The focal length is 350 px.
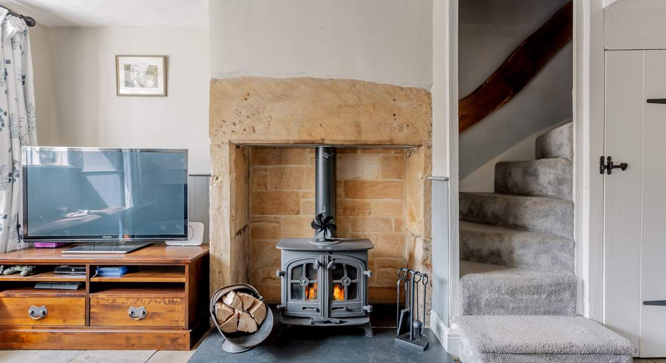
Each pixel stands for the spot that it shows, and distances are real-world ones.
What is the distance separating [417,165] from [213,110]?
142cm

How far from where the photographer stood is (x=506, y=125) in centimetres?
286

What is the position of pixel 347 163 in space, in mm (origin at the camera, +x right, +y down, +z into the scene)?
(117, -146, 2781)

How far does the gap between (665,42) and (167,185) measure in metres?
3.16

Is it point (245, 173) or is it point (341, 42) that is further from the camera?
point (245, 173)

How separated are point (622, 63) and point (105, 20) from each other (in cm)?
356

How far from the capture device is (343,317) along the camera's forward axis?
228 cm

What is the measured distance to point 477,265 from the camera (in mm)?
2256

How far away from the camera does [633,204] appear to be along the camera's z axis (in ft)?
6.53

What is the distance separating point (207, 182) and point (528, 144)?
266 centimetres

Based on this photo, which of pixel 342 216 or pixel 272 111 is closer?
pixel 272 111

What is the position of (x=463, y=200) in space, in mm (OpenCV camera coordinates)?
(1044, 151, 2795)

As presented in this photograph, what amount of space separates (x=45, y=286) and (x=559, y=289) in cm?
312

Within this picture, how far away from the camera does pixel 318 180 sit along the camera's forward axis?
8.21 ft

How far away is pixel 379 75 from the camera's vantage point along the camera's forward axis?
7.48 feet

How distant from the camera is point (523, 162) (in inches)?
100

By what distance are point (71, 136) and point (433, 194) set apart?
2.89 meters

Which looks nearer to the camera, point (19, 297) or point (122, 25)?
point (19, 297)

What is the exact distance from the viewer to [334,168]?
2.51 meters

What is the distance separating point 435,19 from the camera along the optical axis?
7.39 feet

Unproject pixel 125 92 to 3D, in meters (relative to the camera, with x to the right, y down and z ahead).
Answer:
(-1.69, -0.72, 2.83)
